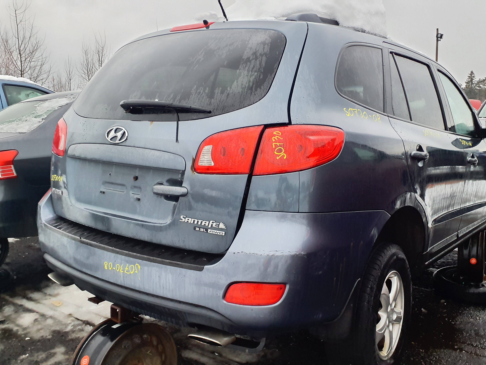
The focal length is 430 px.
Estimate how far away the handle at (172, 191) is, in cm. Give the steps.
Endpoints: (152, 189), (187, 191)
Actual size ≈ 14.2 cm
Apparent size = √((187 - 152)² + (191 - 189)²) = 35 px
Distance = focal length × actual size / apparent size = 430 × 14.2 / 35 = 174.5 cm
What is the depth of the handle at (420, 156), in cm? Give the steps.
Endpoints: (410, 155), (428, 156)
Actual size ≈ 8.6 cm
Apparent size = √((428 - 410)² + (156 - 155)²) = 18 px
Distance = focal length × actual size / apparent size = 430 × 8.6 / 18 = 205.4 cm
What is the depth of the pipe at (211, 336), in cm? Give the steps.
Endpoints: (192, 332), (233, 342)
Actual size ≈ 15.3 cm
Apparent size = √((233 - 192)² + (342 - 332)²) = 42 px
Distance = focal length × actual size / apparent size = 430 × 15.3 / 42 = 156.6 cm
